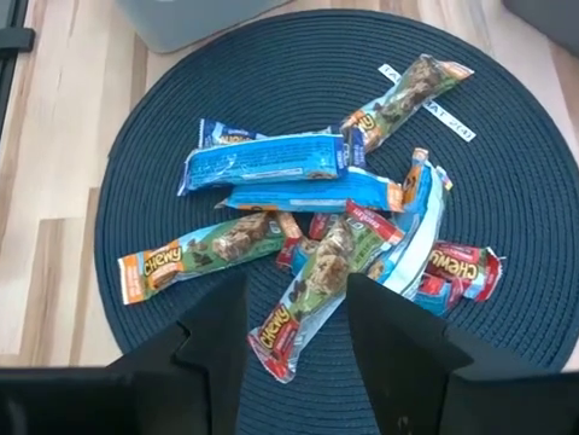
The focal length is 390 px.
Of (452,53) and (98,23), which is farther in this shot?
(98,23)

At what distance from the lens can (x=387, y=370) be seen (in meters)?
0.081

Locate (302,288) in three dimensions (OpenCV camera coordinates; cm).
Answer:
(0.8, 4.5, 25.3)

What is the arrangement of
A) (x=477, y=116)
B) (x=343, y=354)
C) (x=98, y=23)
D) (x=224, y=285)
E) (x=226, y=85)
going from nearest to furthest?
(x=224, y=285), (x=343, y=354), (x=477, y=116), (x=226, y=85), (x=98, y=23)

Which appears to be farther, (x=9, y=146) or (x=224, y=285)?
(x=9, y=146)

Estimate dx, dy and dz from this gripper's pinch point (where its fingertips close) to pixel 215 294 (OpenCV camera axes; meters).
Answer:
(-0.019, -0.002, -0.021)

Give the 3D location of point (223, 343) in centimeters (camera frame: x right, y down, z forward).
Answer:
(-1.2, 2.2, 6.9)

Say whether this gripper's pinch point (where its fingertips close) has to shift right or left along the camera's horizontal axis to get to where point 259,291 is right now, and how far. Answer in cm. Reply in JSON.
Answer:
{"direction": "left", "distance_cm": 2.5}

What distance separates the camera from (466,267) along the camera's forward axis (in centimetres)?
27.3

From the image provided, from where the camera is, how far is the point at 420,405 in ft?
0.225

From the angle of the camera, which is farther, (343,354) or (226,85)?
(226,85)

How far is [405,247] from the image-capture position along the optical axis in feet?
0.821

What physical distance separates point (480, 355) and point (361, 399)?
228 mm

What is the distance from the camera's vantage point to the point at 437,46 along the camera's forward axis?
1.151 ft

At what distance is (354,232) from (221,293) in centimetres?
16.9

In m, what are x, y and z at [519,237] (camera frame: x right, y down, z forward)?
(0.167, 0.015, 0.297)

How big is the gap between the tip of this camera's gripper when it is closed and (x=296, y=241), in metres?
0.164

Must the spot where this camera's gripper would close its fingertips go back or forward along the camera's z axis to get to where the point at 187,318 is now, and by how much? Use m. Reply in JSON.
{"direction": "back", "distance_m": 0.035}

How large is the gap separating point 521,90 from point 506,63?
2.9cm

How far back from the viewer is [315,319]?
0.256 m

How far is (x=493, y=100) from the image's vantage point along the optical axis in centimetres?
33.1

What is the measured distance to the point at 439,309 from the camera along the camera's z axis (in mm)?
270

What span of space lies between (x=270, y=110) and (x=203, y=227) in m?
0.122

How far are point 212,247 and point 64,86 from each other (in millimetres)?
236

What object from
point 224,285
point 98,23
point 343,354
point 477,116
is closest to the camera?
point 224,285

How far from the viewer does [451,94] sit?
0.335m

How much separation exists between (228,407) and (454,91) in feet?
1.085
